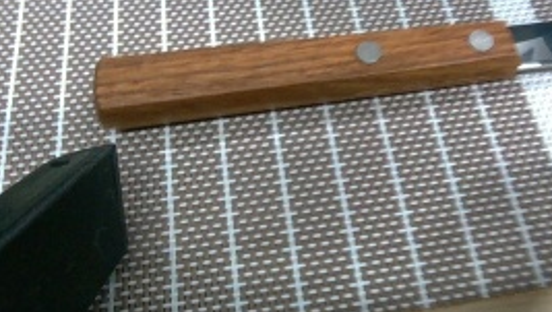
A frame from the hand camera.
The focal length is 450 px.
<question>So how far away from us is the point at <29, 63> in this picture? Tell me briefly.</question>
<answer>That's 4.6 in.</answer>
<question>Please report the distance between the lens and the knife @ <309, 73>. Tell me briefly.</question>
<answer>It's about 3.9 in away.</answer>
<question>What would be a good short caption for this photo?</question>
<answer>Wooden-handled utensil on a woven mat</answer>
<question>Identify the one closer to the camera: the point at <528, 19> or the point at <137, 286>. Tell me briefly.</question>
<answer>That's the point at <137, 286>.</answer>
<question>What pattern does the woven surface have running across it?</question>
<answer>Thin pale parallel stripes</answer>
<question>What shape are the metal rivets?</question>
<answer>Round</answer>
